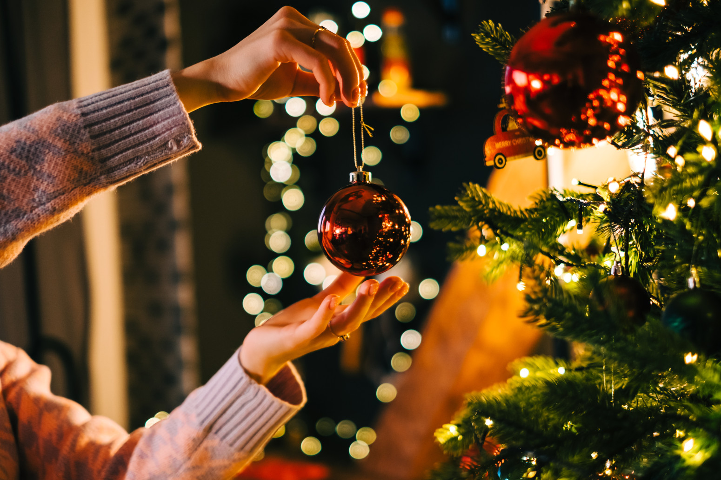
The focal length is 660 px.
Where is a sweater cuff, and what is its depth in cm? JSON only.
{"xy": [136, 128], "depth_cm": 54.2}
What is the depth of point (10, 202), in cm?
51.1
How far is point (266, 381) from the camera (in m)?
0.665
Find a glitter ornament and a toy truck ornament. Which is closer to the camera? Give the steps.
Glitter ornament: at (574, 79), depth ≈ 44.7 cm
Toy truck ornament: at (510, 142), depth ≈ 58.6 cm
Comparison: 44.7 < 58.6
Answer: glitter ornament
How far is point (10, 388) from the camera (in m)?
0.744
